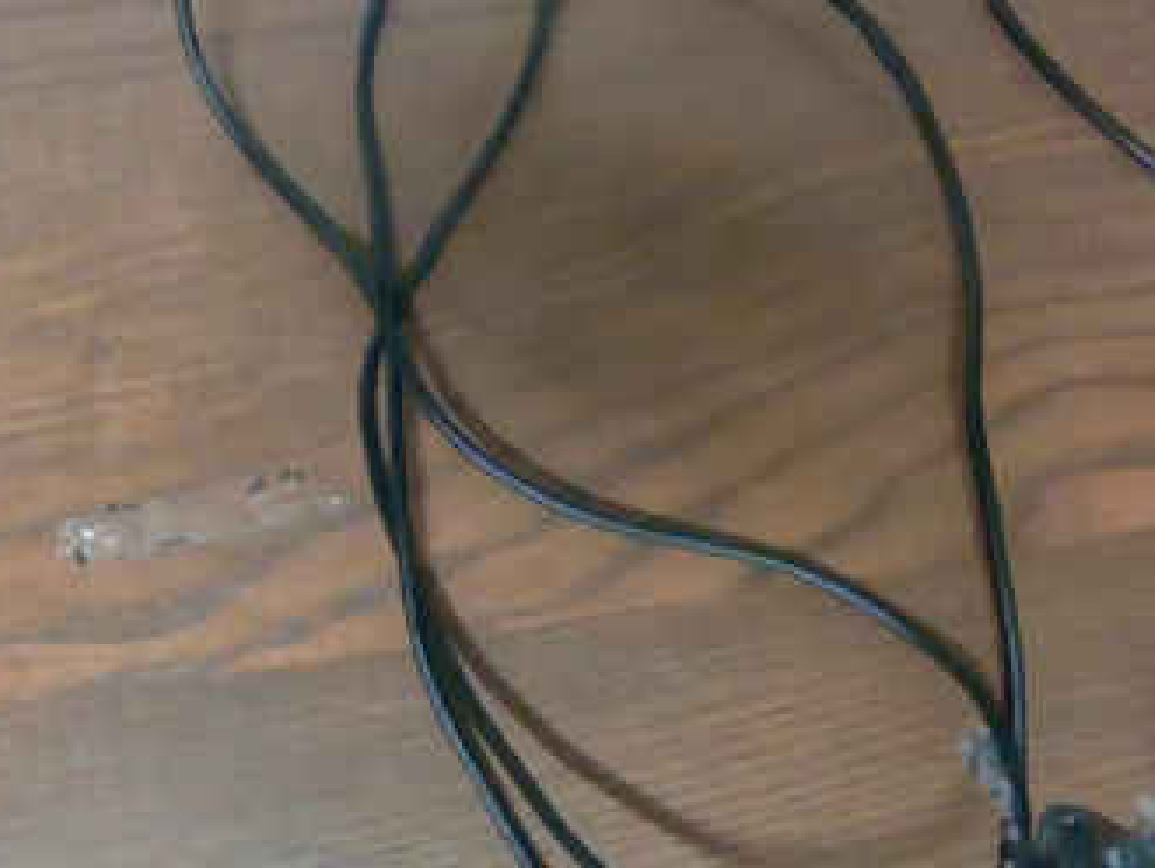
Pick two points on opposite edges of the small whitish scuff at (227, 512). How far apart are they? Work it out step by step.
Physical span ≈ 7.9 cm
Edges: (59, 543), (331, 493)
Span in pixels = √((331 − 59)² + (543 − 493)²) = 277 px
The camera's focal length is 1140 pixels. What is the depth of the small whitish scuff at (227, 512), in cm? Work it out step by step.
Distance = focal length × physical span / span in pixels = 1140 × 7.9 / 277 = 32.5 cm
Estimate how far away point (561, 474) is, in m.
0.321
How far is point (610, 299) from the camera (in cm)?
33.2
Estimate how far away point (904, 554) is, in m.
0.310
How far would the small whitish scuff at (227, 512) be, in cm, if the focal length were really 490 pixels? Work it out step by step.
Distance = focal length × physical span / span in pixels = 490 × 7.9 / 277 = 14.0 cm
